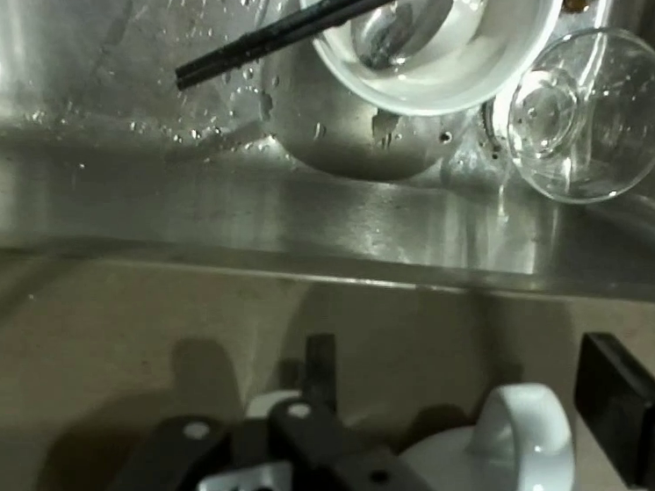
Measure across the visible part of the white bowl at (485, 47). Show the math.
Actual size ≈ 9.2 cm
Opposite edges: (343, 84), (555, 24)
Apparent size = √((555 - 343)² + (84 - 24)²) = 220 px
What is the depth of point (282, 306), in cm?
19.1
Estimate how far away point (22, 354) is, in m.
0.189
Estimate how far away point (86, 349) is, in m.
0.190
